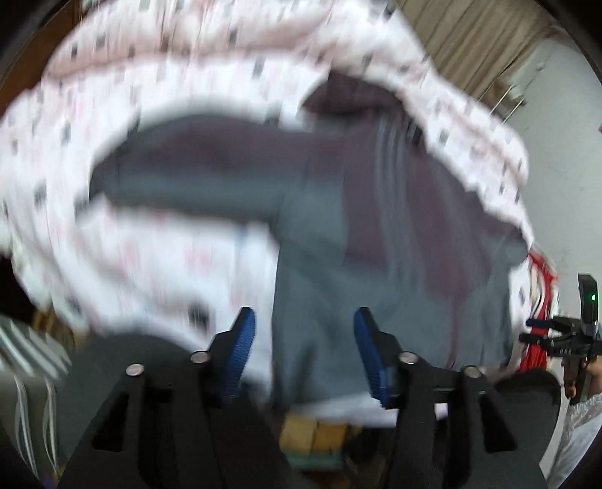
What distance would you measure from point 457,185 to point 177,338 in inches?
18.39

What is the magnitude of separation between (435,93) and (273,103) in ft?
1.534

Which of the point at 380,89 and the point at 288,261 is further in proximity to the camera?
the point at 380,89

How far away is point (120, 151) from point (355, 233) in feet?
0.971

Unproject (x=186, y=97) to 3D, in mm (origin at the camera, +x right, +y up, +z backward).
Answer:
(-190, 257, -281)

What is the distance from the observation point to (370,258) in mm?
215

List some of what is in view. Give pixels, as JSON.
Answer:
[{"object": "beige curtain", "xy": [482, 41]}]

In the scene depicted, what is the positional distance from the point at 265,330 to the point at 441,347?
7.32 inches

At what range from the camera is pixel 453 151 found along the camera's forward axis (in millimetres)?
399

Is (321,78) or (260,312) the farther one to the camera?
(321,78)

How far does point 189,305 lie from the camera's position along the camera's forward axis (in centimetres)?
17.0

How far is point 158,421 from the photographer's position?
50 millimetres

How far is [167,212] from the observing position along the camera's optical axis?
0.605 ft

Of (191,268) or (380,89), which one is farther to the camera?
(380,89)

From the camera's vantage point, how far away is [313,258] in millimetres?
203

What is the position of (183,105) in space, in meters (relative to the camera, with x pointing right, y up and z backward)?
(-0.184, 0.231, -0.270)

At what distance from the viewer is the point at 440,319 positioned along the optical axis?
212mm

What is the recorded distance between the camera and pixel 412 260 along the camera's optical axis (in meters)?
0.230
